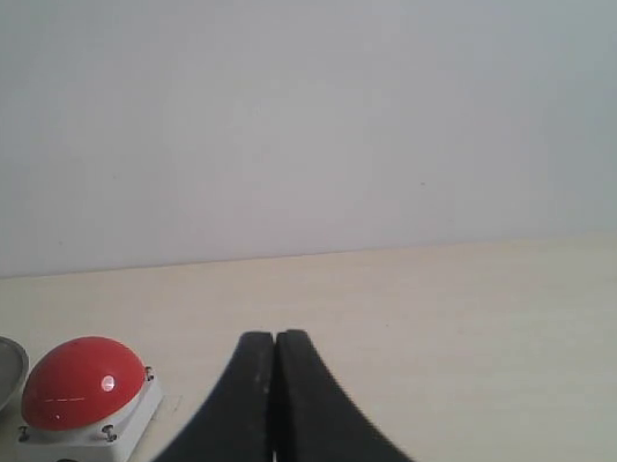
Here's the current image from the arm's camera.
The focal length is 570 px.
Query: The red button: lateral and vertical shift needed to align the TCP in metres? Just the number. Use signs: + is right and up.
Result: [-0.129, -0.181]
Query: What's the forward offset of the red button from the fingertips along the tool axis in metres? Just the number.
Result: 0.246
